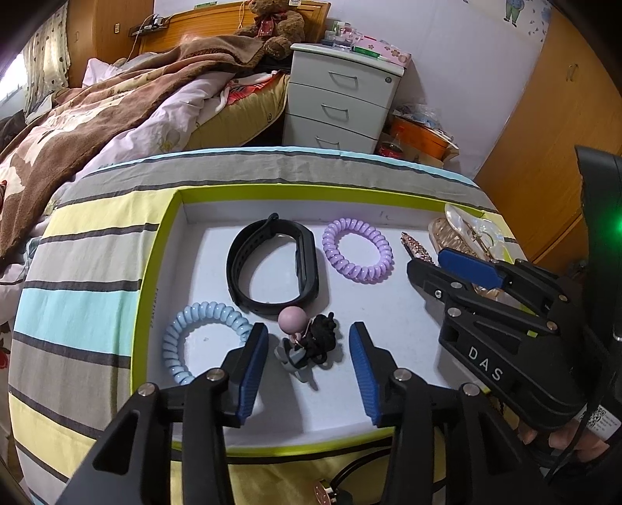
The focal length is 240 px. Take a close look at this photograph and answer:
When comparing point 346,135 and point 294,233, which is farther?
point 346,135

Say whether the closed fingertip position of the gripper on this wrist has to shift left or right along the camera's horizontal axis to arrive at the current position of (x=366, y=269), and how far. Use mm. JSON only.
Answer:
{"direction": "right", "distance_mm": 39}

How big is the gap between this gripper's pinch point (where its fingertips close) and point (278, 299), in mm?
26

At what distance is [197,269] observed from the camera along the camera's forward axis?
0.477 ft

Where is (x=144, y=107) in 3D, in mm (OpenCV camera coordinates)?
(-421, -412, 404)

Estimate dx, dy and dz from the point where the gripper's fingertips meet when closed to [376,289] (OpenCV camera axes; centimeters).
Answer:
(4.7, -1.9, 2.8)

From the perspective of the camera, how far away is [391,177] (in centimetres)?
24.4

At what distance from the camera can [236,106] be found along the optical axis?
1.958 ft

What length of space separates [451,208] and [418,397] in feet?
0.524

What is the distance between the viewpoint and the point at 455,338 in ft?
0.302

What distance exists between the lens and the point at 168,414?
62 millimetres

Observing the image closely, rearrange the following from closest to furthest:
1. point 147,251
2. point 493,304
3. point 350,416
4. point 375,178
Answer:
1. point 493,304
2. point 350,416
3. point 147,251
4. point 375,178

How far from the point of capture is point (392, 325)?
146mm

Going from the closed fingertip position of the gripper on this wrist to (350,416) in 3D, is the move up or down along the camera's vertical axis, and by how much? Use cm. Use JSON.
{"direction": "down", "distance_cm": 4.7}

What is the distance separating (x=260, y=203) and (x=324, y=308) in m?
0.084

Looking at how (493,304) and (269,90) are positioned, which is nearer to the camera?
(493,304)

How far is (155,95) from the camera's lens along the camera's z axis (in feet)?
1.394

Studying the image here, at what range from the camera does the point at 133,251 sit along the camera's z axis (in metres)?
0.144

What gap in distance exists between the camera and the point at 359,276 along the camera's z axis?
15.7 cm

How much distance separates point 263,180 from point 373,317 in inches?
5.90

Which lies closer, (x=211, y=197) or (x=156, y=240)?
(x=156, y=240)

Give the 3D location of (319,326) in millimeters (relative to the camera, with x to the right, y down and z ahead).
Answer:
(6, 30, 119)

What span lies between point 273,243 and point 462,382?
0.551 feet

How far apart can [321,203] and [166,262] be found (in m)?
0.113

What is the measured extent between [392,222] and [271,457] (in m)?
0.192

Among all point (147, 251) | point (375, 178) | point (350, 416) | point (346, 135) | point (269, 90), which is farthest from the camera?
point (346, 135)

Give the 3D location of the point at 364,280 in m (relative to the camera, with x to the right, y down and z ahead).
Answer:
(0.038, 0.009, 0.157)
